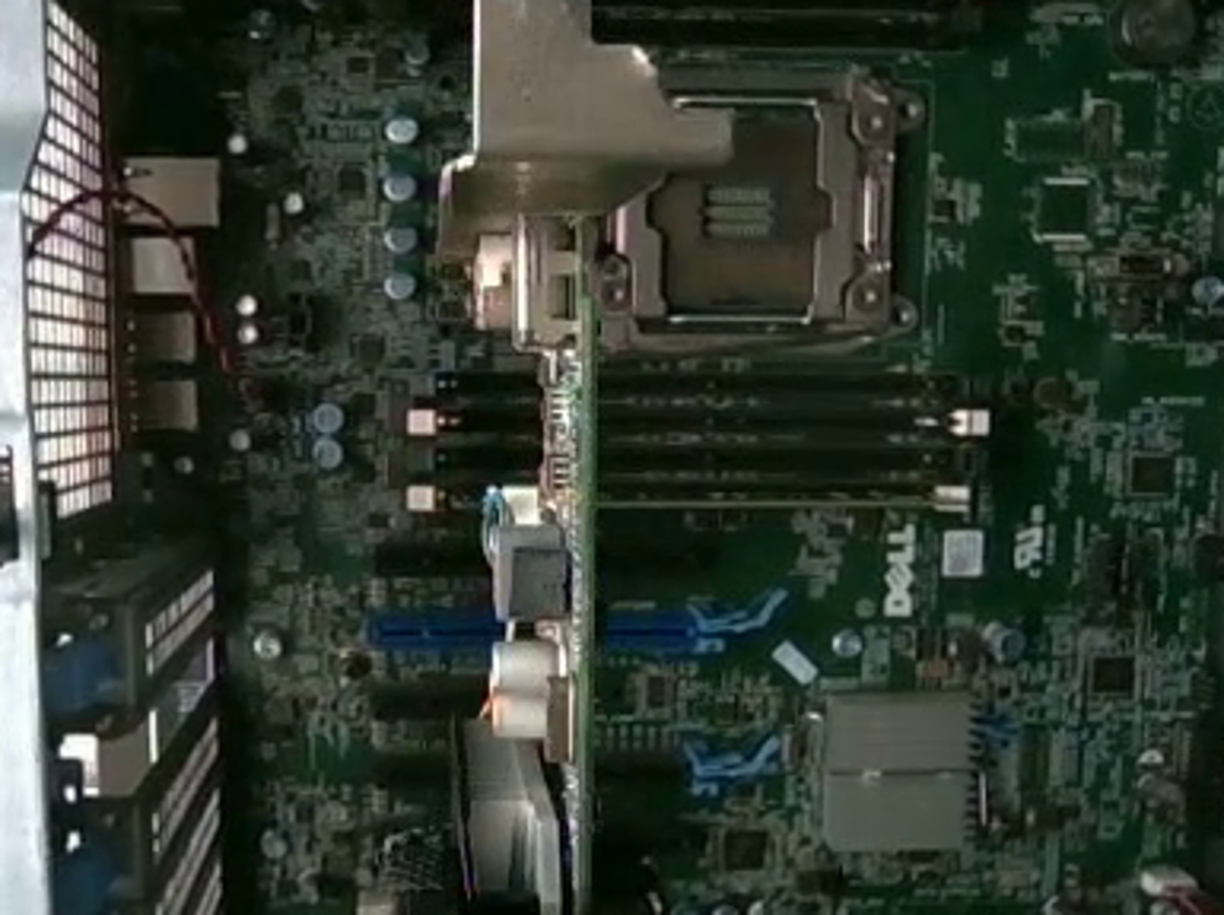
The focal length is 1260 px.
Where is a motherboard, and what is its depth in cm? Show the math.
Pixel: (894, 494)
Edges: (205, 464), (1221, 413)
Size in pixels = √((1221 - 205)² + (464 - 413)²) = 1017 px
True size ≈ 28.8 cm
Distance from the camera = focal length × true size / size in pixels = 1260 × 28.8 / 1017 = 35.7 cm
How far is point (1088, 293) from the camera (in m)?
0.35
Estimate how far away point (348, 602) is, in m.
0.35
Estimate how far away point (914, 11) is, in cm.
33.5
